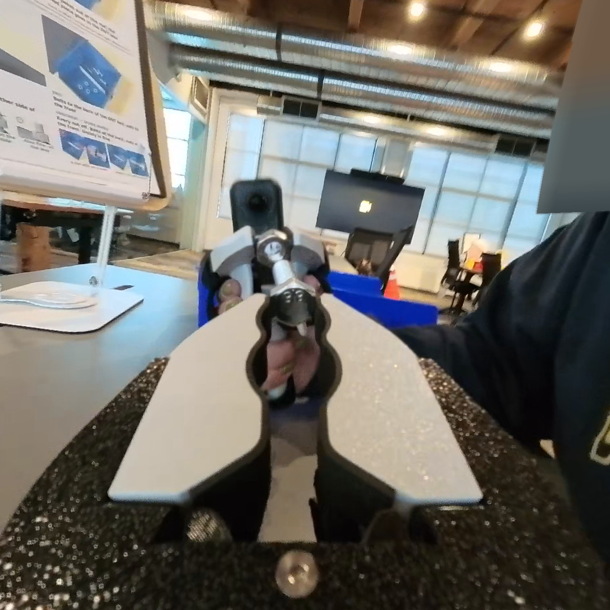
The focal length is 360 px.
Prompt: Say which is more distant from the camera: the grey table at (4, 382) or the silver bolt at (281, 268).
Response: The grey table, by depth.

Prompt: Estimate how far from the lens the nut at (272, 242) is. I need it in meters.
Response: Looks like 0.166 meters.

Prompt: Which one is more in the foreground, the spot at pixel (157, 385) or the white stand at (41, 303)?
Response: The closer one is the spot at pixel (157, 385).

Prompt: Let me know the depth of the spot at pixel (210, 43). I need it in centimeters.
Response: It's about 437.3 centimeters away.

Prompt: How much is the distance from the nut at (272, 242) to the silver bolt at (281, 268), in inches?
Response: Close to 0.8 inches.

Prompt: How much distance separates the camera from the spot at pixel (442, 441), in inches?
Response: I'd say 2.9 inches.

